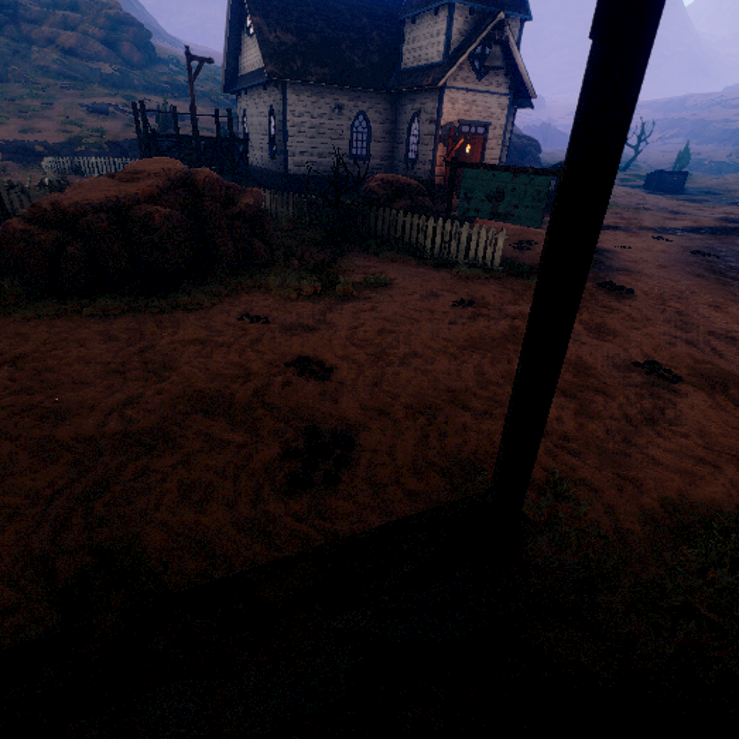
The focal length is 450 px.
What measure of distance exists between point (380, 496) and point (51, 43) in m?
59.4

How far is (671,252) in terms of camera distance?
48.1 feet

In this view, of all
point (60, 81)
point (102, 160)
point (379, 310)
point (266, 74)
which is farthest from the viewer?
point (60, 81)

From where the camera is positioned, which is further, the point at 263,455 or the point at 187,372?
the point at 187,372

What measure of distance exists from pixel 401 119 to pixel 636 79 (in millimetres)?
25146

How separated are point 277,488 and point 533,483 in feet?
7.36

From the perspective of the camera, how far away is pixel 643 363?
650 centimetres

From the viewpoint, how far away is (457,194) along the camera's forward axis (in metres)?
22.1

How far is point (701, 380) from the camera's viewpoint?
608 cm

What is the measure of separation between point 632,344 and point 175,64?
229 ft

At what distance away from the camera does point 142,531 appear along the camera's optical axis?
10.7ft

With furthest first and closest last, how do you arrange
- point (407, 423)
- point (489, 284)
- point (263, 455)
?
point (489, 284) → point (407, 423) → point (263, 455)

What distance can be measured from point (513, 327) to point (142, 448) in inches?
232

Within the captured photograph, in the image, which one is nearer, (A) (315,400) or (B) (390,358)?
(A) (315,400)

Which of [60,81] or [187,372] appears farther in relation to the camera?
[60,81]

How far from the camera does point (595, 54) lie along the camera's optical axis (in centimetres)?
125

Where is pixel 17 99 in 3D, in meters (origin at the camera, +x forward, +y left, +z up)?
(33.55, 26.07, 19.95)

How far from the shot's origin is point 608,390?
223 inches

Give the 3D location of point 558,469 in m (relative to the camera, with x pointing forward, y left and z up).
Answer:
(4.22, -1.76, -0.94)

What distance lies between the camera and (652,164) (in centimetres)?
6738

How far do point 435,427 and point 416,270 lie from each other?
665cm

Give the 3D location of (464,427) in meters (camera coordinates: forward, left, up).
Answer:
(4.79, -1.00, -0.62)

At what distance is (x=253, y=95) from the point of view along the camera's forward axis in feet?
83.4
